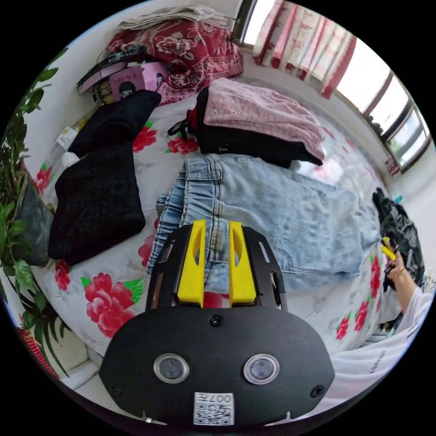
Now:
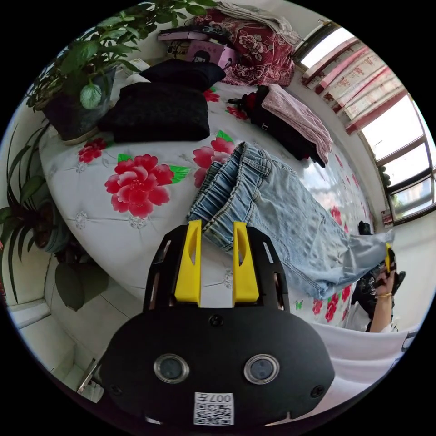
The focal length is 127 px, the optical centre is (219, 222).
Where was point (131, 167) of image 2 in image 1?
[95, 292]
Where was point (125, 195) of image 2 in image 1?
[105, 323]
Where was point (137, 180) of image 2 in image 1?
[106, 306]
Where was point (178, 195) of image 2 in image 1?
hidden
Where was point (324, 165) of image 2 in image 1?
[321, 163]
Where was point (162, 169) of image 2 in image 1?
[119, 288]
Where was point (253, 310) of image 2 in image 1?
on the gripper
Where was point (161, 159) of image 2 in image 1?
[114, 276]
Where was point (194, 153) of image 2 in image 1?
[140, 254]
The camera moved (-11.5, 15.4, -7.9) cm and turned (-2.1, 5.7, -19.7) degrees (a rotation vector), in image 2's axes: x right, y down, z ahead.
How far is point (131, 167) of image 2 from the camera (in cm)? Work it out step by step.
In image 1: (95, 292)
Lens distortion: too large to triangulate
Depth by eye ≈ 21.0 cm
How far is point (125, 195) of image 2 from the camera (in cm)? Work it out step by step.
In image 1: (105, 323)
Lens distortion: too large to triangulate
Depth by eye ≈ 19.4 cm
